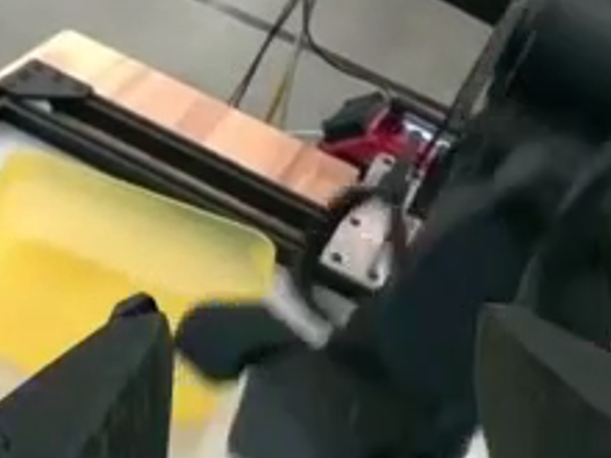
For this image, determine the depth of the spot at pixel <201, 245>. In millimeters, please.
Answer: 605
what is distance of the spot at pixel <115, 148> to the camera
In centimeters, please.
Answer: 70.8
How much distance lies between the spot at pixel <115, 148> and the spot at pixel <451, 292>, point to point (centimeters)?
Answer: 50.3
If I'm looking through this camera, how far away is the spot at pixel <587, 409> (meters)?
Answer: 0.080
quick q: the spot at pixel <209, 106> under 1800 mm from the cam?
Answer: Yes
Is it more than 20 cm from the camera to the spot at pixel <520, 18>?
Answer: Yes
